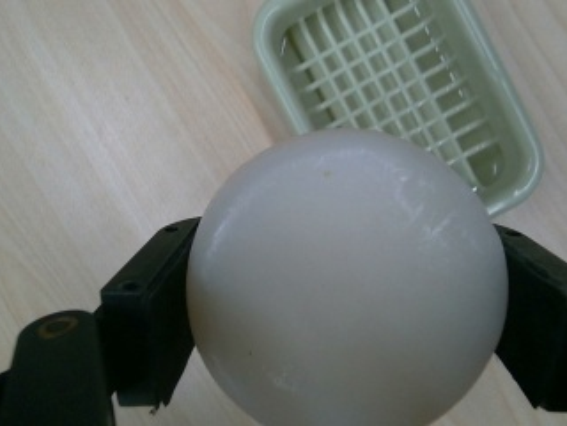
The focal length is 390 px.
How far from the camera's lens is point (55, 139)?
7.70 inches

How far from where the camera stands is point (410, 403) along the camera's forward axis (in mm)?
73

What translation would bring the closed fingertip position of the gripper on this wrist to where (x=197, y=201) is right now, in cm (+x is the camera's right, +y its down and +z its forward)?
(-5.5, -1.4, 8.0)

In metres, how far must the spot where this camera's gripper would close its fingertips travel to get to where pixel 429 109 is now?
0.09

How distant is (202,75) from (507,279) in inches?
6.29

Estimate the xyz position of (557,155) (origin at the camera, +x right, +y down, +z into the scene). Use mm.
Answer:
(129, -27, 176)

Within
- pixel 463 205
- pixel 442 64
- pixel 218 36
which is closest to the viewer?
pixel 463 205

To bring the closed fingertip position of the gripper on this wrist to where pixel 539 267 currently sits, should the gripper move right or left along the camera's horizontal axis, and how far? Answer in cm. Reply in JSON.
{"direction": "right", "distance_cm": 3.7}

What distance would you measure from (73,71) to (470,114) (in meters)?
0.19

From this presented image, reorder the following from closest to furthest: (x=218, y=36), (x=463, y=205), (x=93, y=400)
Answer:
1. (x=93, y=400)
2. (x=463, y=205)
3. (x=218, y=36)

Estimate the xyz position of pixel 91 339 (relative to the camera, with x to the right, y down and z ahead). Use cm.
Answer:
(-3.1, 2.0, 6.2)

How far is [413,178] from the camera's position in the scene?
2.81 inches

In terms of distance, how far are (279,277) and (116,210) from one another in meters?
0.15

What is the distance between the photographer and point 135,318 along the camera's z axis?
0.07 m

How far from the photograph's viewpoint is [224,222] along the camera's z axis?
2.94 inches

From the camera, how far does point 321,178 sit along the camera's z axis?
7.1cm

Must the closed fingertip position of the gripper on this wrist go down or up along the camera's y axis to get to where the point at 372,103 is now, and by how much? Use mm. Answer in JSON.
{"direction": "up", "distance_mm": 57}

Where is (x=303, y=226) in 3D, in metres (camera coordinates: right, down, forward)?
(0.004, 0.002, 0.071)

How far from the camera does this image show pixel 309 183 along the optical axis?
71 millimetres

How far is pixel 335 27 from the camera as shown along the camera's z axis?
6.84 inches

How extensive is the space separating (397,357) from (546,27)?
181 millimetres

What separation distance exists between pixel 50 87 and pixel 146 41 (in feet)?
0.18

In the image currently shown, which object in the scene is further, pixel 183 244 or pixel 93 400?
pixel 183 244

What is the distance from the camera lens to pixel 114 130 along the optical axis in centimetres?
19.3

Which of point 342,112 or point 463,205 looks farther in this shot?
point 342,112

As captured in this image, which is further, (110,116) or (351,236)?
(110,116)
